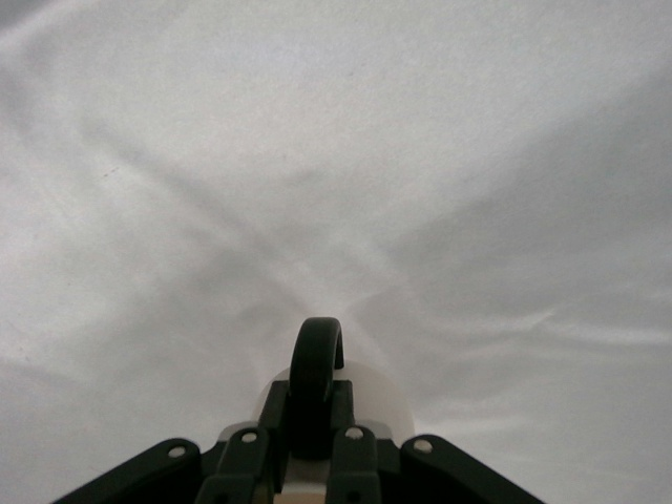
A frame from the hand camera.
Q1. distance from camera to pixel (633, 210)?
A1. It's about 23.2 centimeters away.

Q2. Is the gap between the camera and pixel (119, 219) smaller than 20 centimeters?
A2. no

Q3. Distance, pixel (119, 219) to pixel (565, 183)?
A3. I'd say 26.7 centimeters.

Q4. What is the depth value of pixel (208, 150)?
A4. It's about 23.6 centimeters away.

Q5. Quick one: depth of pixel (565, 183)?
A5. 23.0 centimeters from the camera.

